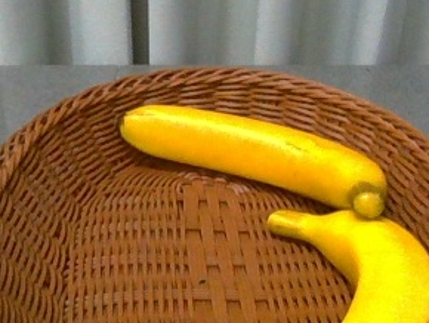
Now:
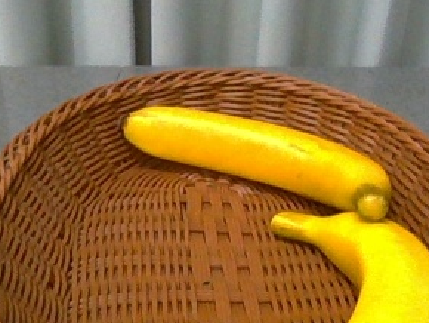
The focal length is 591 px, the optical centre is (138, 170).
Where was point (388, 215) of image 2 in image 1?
[384, 213]
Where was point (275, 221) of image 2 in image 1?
[272, 219]
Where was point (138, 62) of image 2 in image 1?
[135, 61]
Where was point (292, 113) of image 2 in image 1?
[288, 111]
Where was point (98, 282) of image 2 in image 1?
[94, 281]
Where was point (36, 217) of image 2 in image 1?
[32, 216]
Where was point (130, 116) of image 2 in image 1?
[127, 115]
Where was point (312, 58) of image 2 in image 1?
[310, 56]
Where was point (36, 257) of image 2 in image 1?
[32, 256]
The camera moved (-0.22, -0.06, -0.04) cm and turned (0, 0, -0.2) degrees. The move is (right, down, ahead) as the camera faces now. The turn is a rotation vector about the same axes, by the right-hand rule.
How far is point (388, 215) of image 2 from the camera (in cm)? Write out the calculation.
Match in image 1: (384, 213)
Lens distortion: small
With the camera's turn undone = (384, 213) rotated by (0, 0, 0.2) degrees = (384, 214)
Disparity in x = 384 − 388 = -4 px, too small to triangulate
Estimated depth ≈ 34.9 cm
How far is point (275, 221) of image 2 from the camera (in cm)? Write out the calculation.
Match in image 1: (272, 219)
Lens distortion: small
With the camera's turn undone = (272, 219) rotated by (0, 0, 0.2) degrees = (272, 219)
Disparity in x = 272 − 275 = -3 px, too small to triangulate
Estimated depth ≈ 35.4 cm
